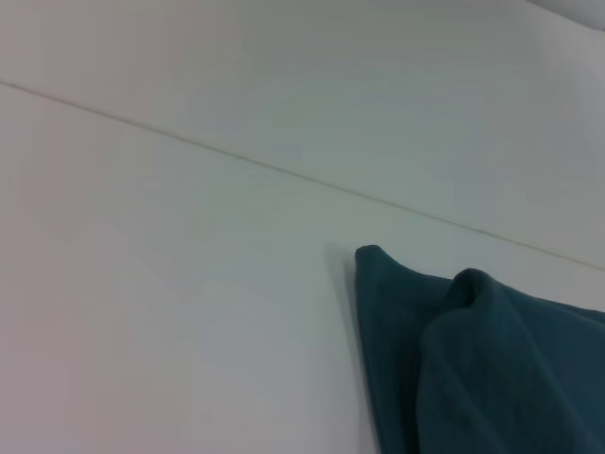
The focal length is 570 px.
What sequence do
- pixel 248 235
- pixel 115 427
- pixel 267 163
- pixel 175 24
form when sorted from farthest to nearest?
pixel 175 24, pixel 267 163, pixel 248 235, pixel 115 427

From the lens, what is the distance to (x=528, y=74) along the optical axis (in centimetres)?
62.1

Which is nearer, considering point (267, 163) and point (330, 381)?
point (330, 381)

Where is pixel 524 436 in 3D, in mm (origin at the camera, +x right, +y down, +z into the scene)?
(94, 85, 239)

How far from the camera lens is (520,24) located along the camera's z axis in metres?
0.752

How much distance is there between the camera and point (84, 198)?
0.263 m

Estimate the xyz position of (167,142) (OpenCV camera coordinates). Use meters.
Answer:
(-0.070, -0.048, 0.314)

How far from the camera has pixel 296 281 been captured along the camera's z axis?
0.901ft

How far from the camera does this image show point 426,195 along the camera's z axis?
373mm

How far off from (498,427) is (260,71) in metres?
0.280

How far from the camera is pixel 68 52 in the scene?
0.339m

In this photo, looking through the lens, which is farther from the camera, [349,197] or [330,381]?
[349,197]

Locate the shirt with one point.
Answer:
(491, 370)

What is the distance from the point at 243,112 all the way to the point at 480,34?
409mm

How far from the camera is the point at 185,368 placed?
221mm

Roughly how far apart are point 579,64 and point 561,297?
0.487 meters

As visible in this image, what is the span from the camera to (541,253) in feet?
1.225

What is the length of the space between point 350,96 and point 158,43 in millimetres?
142
